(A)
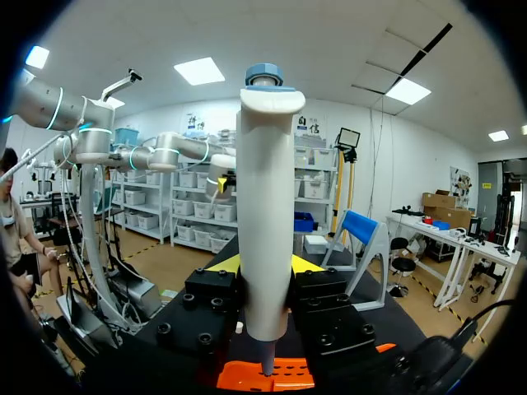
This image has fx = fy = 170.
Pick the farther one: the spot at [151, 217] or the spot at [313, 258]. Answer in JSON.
{"estimate": "spot at [151, 217]"}
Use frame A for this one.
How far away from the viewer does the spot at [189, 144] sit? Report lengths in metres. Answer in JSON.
{"estimate_m": 0.77}
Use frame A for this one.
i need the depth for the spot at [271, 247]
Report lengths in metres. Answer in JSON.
{"estimate_m": 0.08}
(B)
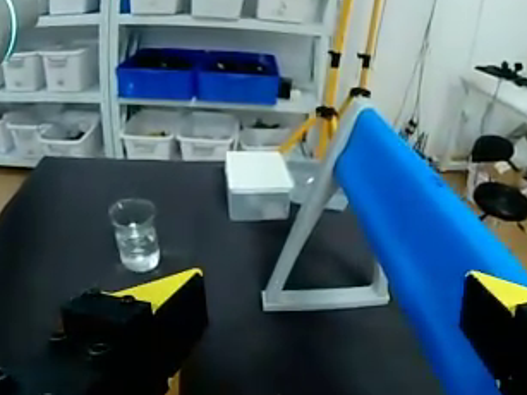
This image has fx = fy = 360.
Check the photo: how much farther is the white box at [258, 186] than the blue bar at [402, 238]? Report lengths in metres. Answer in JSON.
{"estimate_m": 0.37}
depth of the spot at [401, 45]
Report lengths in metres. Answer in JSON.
{"estimate_m": 2.22}
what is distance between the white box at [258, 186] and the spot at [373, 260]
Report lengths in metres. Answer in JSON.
{"estimate_m": 0.21}
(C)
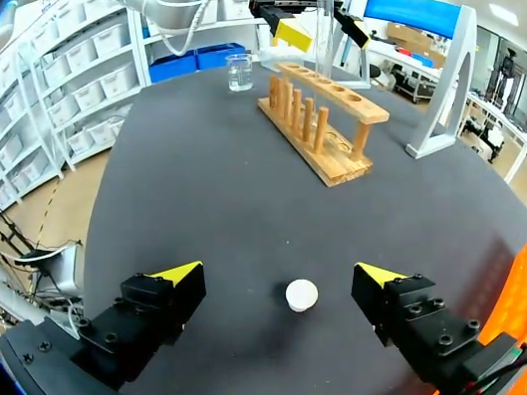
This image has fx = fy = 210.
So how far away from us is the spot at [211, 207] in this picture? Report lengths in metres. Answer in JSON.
{"estimate_m": 0.22}
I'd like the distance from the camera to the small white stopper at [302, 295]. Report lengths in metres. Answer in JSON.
{"estimate_m": 0.13}
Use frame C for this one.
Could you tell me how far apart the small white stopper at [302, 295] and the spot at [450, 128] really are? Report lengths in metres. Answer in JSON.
{"estimate_m": 0.41}
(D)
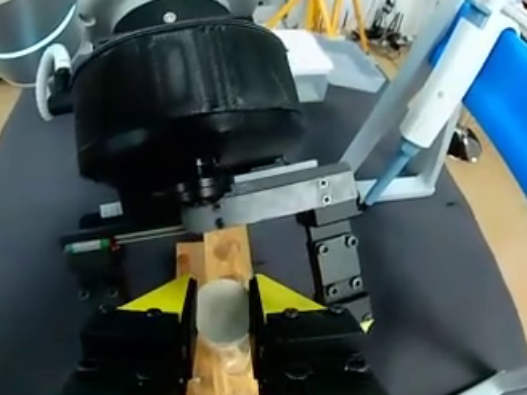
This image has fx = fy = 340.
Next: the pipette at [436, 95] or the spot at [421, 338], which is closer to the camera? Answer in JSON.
{"estimate": "pipette at [436, 95]"}
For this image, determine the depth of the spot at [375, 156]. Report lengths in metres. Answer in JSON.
{"estimate_m": 0.46}
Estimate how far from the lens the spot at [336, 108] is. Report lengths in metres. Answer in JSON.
{"estimate_m": 0.52}
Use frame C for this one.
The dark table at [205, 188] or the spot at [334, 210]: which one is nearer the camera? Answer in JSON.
{"estimate": "spot at [334, 210]"}
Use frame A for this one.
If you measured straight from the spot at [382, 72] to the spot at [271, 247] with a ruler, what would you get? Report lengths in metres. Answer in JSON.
{"estimate_m": 2.52}
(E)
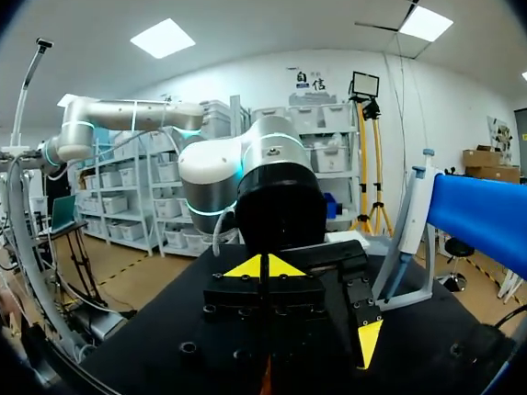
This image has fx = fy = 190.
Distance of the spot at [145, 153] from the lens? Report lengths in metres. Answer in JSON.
{"estimate_m": 2.20}
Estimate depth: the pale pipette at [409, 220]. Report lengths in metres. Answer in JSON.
{"estimate_m": 0.20}
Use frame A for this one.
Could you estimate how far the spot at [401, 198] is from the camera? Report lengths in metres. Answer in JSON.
{"estimate_m": 2.49}
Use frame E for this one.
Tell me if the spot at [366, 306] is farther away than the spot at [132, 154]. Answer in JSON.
{"estimate": false}
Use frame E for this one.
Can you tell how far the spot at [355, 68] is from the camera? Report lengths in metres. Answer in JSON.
{"estimate_m": 1.92}
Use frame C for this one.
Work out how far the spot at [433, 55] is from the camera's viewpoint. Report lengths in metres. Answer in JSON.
{"estimate_m": 1.70}
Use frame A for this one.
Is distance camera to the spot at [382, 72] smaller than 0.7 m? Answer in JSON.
{"estimate": false}
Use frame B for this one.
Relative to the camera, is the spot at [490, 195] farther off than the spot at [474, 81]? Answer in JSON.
{"estimate": false}
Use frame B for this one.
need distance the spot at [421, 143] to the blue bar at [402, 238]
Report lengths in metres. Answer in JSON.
{"estimate_m": 2.70}
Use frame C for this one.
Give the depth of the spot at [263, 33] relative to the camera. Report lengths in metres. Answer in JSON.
{"estimate_m": 1.76}
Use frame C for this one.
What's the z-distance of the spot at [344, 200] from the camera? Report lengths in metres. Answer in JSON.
{"estimate_m": 0.21}
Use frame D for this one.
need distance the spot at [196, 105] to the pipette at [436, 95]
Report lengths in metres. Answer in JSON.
{"estimate_m": 0.21}
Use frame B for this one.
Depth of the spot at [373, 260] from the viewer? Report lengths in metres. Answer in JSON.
{"estimate_m": 0.53}
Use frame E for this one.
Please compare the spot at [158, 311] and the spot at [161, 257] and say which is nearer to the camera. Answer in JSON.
{"estimate": "spot at [158, 311]"}
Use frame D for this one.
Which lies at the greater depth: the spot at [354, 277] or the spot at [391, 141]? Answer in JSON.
{"estimate": "spot at [391, 141]"}
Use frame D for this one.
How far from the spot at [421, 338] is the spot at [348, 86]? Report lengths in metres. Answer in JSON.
{"estimate_m": 0.39}
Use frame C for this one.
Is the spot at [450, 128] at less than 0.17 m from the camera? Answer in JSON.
{"estimate": false}
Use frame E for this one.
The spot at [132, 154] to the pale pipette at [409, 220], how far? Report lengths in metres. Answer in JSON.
{"estimate_m": 2.86}
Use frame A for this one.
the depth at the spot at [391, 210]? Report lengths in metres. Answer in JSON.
{"estimate_m": 2.52}
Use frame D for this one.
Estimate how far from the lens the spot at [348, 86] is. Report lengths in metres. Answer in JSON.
{"estimate_m": 0.51}
